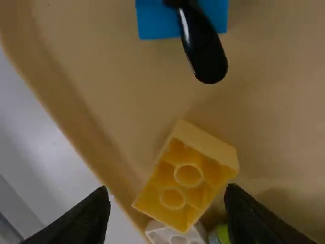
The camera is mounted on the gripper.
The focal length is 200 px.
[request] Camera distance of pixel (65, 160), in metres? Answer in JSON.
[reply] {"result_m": 0.135}
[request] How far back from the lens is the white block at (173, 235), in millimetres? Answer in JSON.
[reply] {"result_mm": 119}
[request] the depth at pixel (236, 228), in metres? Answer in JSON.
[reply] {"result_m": 0.082}
